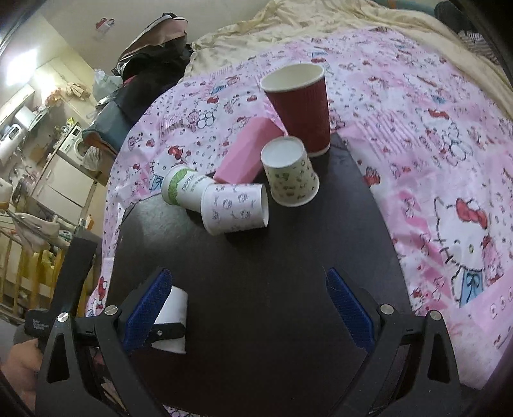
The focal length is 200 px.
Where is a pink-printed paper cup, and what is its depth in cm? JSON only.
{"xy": [230, 207], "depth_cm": 22.6}
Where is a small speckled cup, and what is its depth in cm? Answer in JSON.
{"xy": [292, 178], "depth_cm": 22.0}
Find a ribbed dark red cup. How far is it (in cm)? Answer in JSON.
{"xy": [294, 89], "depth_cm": 18.1}
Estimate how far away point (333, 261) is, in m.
0.204
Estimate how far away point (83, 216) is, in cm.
186.2
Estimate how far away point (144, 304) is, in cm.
7.4
